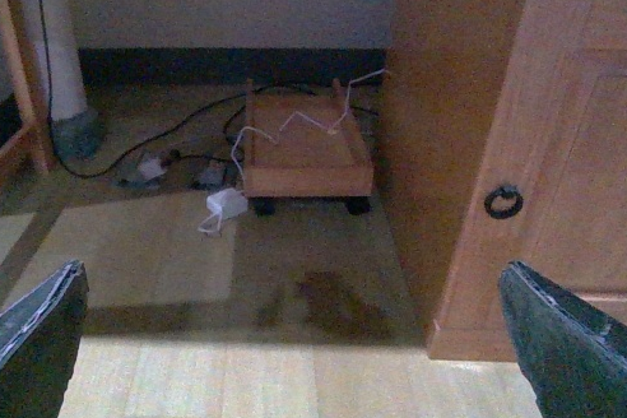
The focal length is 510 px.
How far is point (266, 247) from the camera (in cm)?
93.4
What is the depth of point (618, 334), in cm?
7.6
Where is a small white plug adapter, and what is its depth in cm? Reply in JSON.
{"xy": [226, 204], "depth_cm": 101.6}
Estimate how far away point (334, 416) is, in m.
0.651
